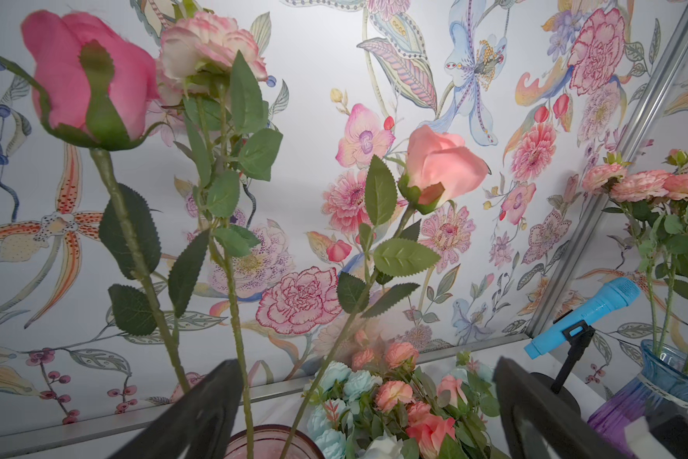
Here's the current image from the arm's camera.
Exercise: find the lateral displacement from the fingertips to the pink-grey vase near (x=270, y=446).
A) left 75 millimeters
B) right 75 millimeters
A) left 75 millimeters
What is the remaining forward travel for the fingers to reach the pink-grey vase near (x=270, y=446)?
A) 123 millimeters
B) 206 millimeters
C) 74 millimeters
D) 44 millimeters
D) 44 millimeters
My camera shows the pink-grey vase near (x=270, y=446); should I move up or down in this frame to point straight at it?
A) up
B) down
B) down
